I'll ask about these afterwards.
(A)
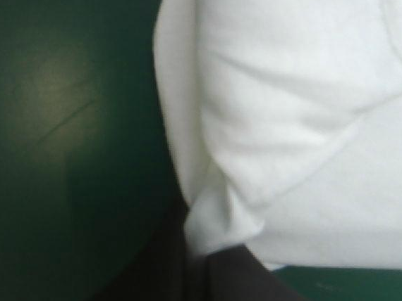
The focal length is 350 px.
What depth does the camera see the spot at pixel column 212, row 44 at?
Roughly 9.8 cm
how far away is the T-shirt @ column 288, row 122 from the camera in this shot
Roughly 10.2 cm
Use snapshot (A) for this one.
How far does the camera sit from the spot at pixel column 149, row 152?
Roughly 11.1 cm
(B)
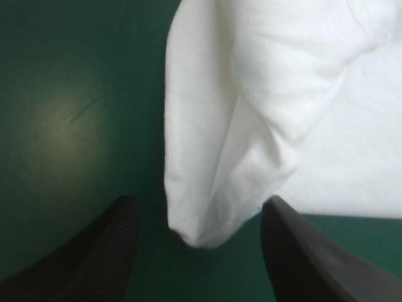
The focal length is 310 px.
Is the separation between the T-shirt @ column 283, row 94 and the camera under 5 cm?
No
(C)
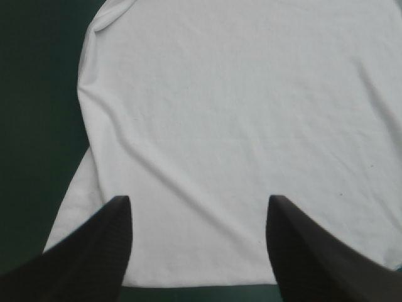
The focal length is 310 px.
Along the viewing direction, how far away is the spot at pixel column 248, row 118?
Roughly 37.7 cm
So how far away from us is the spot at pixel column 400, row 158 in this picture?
Roughly 36.0 cm
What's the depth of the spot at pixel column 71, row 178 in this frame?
Roughly 35.2 cm
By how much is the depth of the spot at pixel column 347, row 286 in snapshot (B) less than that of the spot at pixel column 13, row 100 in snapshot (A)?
4.5 cm
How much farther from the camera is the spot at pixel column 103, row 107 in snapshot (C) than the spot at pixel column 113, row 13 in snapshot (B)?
23.6 cm
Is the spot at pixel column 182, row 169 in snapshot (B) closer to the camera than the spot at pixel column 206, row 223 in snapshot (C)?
Yes
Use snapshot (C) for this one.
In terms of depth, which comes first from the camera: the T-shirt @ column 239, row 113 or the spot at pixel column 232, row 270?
The spot at pixel column 232, row 270
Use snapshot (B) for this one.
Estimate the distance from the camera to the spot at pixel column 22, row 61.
Roughly 14.2 cm
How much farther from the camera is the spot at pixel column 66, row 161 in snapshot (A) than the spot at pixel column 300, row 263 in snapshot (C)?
2.6 cm
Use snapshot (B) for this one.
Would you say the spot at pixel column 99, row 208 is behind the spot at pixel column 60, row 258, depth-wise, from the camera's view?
Yes
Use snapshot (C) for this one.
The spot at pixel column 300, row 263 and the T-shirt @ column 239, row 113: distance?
Roughly 30.0 cm
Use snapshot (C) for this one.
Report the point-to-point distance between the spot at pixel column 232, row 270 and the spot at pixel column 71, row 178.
Roughly 20.2 cm
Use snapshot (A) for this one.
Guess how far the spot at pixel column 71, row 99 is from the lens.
Roughly 10.8 cm
